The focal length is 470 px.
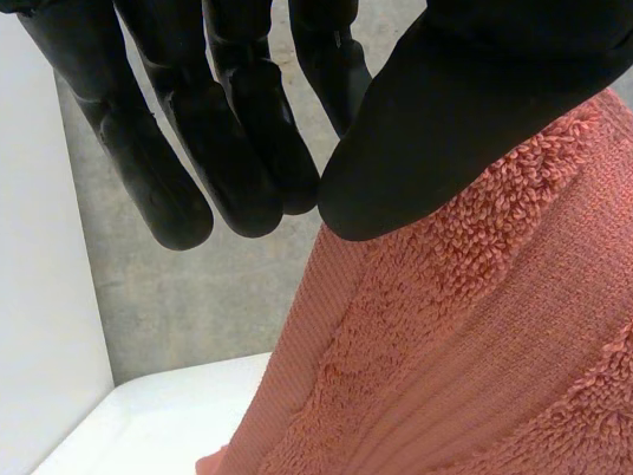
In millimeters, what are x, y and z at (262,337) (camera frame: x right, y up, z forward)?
(-78, -145, 668)

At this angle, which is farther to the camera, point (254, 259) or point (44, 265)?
point (254, 259)

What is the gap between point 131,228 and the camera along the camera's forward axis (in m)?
0.648

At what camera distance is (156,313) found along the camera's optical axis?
65.4cm

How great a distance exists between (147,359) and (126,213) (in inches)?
8.31

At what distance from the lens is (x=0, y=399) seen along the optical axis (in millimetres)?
406

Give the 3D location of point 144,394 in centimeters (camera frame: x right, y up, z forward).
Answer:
(-21.6, -19.7, 57.2)

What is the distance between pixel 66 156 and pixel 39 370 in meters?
0.300

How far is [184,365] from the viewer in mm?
658

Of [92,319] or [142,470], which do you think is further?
[92,319]

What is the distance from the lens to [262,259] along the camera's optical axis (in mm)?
664

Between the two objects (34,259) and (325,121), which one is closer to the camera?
(34,259)

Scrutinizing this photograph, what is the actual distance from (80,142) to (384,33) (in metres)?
0.456

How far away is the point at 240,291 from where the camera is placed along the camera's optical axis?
2.176ft

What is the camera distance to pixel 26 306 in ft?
1.552

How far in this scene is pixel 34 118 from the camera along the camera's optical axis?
0.562 metres

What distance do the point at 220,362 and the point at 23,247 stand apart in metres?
0.297
